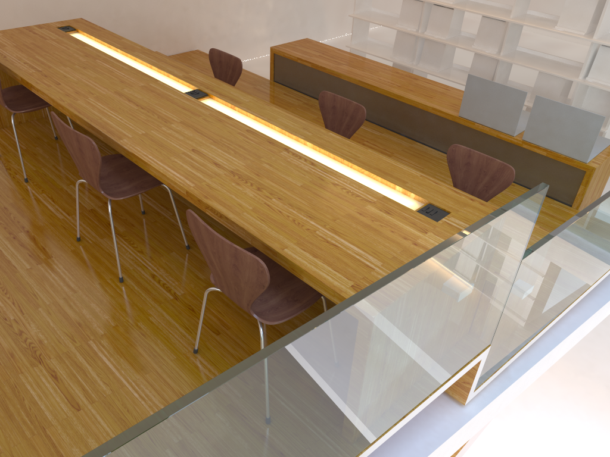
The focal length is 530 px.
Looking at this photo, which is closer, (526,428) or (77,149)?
(77,149)

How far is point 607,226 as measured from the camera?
256cm

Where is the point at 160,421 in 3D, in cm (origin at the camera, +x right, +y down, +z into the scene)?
(-26, 35, 96)

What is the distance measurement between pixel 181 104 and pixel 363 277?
144 centimetres

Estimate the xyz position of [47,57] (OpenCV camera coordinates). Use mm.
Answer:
(-1450, -964, 2973)

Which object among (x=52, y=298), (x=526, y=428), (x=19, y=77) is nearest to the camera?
(x=52, y=298)

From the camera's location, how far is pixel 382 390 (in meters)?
1.62

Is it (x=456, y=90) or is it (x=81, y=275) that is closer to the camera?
(x=81, y=275)

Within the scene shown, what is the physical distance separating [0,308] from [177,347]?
0.80m

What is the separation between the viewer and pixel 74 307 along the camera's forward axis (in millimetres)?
2240

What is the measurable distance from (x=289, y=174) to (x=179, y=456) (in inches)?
47.5

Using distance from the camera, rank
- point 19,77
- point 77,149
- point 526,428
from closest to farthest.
point 77,149, point 19,77, point 526,428

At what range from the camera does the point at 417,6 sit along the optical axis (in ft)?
17.3

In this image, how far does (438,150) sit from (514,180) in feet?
2.20

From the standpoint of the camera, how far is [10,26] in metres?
4.63

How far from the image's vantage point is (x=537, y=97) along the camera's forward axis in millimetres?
3563

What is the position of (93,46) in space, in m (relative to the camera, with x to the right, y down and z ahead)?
(-1.27, -1.09, 3.16)

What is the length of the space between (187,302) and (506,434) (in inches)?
153

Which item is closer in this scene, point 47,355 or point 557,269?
point 47,355

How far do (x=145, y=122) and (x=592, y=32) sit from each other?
12.7 ft

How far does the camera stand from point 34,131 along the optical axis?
11.6 feet

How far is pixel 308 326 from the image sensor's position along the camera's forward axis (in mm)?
1168

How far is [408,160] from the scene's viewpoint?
4.13 metres
